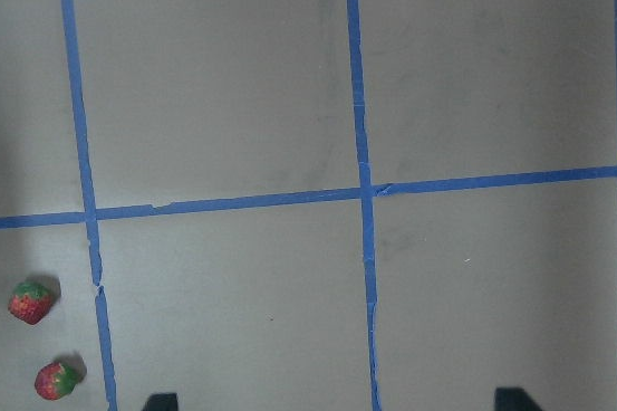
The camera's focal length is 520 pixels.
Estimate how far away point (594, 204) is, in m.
0.469
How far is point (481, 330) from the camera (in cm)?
47.7
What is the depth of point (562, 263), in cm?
47.4
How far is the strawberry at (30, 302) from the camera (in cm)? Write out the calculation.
True size ≈ 3.2 cm
Opposite edges: (22, 320), (40, 284)
Size in pixels = √((40 − 22)² + (320 − 284)²) = 40 px
Depth = focal length × true size / size in pixels = 520 × 3.2 / 40 = 41.6 cm
